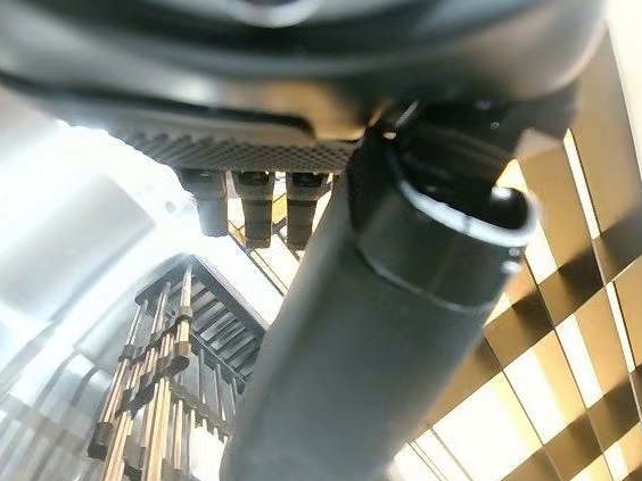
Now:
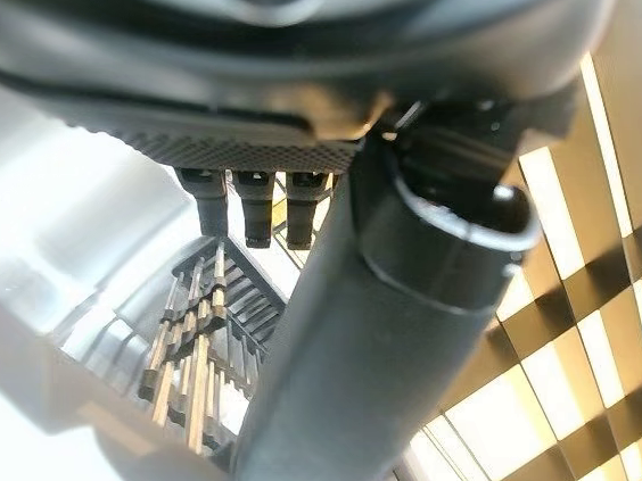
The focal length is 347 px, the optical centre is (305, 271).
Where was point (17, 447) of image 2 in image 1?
out of view
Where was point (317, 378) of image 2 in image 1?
moved
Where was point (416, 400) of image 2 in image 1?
on the gripper
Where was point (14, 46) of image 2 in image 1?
on the gripper
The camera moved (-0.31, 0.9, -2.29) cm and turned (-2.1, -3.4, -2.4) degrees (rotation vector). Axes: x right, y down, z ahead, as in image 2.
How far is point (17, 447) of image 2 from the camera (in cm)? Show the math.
Same point in image 1: out of view, so can't triangulate
Depth by eye ≈ 8.2 cm
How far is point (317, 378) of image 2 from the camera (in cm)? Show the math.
Same point in image 1: it moved, so can't triangulate
Depth by eye ≈ 6.8 cm
